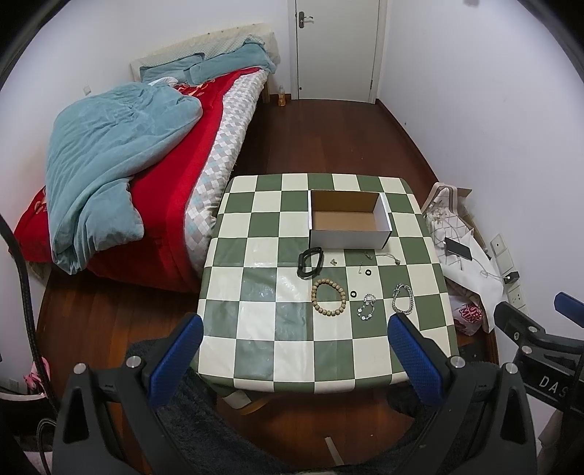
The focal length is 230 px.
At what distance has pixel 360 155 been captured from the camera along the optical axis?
57.60 inches

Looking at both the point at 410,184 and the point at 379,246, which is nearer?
the point at 379,246

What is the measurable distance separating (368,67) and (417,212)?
7.049 feet

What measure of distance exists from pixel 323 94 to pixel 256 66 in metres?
0.89

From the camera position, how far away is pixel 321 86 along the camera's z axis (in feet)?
6.37

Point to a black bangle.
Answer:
(310, 264)

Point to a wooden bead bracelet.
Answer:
(329, 297)

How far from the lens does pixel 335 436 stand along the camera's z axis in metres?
0.61

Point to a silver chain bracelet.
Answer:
[402, 299]

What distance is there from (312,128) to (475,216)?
55.27 inches

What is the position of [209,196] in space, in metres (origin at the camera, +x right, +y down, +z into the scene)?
(-0.256, -0.158, 0.632)

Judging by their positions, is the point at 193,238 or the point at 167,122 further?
the point at 167,122

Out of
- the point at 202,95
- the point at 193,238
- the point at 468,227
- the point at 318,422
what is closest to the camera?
the point at 193,238

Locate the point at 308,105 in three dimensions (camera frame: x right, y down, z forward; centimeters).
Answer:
(15.7, -150.0, 200.2)

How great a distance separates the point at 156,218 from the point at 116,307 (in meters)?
0.77

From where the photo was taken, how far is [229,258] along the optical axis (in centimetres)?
51.2

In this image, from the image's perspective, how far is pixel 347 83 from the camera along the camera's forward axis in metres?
1.89

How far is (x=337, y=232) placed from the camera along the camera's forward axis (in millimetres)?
466

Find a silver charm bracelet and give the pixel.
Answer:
[367,310]

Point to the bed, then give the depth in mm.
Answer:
(153, 175), 615 mm

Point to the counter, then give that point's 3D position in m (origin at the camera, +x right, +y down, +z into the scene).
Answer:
(256, 329), at (-0.076, 0.161, 0.423)

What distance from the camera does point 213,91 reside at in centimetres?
110.6

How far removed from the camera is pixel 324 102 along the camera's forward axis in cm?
204.4
